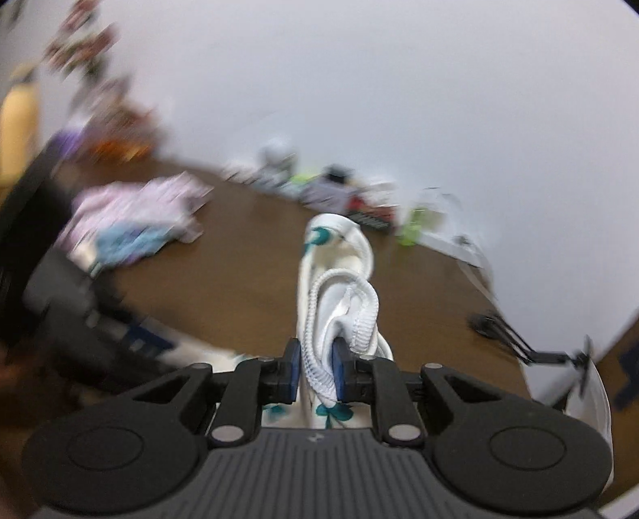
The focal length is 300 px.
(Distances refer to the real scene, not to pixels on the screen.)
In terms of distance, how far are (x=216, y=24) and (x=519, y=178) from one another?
2.869ft

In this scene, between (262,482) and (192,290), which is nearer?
(262,482)

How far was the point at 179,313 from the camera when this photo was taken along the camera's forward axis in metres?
0.318

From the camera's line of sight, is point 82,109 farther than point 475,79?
Yes

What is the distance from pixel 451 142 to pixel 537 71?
0.299 m

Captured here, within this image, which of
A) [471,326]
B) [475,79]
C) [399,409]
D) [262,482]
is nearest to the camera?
[262,482]

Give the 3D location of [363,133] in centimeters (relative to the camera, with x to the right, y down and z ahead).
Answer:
(10.2, -29.3, 66.1)

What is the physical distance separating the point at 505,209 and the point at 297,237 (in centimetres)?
49.7

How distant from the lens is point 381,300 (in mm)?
445

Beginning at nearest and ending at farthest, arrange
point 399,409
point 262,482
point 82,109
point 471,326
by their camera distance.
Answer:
point 262,482, point 399,409, point 471,326, point 82,109

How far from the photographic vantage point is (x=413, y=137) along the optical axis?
62.9 centimetres

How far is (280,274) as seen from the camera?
43.7 cm

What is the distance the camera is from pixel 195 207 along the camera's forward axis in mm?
541

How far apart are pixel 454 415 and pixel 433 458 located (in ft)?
0.051

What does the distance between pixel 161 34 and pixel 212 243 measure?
76.6 centimetres

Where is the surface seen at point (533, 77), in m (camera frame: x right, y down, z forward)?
(0.483, -0.420, 0.466)

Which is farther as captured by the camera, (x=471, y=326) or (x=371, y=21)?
(x=371, y=21)

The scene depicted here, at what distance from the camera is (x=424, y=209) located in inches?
24.28

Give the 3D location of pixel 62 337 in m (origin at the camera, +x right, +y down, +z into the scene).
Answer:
(-0.140, 0.040, 0.116)

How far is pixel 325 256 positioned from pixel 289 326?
0.670 feet

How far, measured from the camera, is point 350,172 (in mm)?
696

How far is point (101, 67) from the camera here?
25.38 inches

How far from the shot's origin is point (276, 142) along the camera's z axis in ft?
2.240
